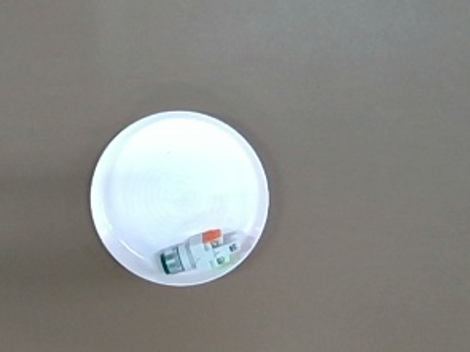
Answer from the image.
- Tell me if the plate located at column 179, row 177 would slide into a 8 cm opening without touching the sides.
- no
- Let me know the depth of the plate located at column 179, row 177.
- roughly 652 mm
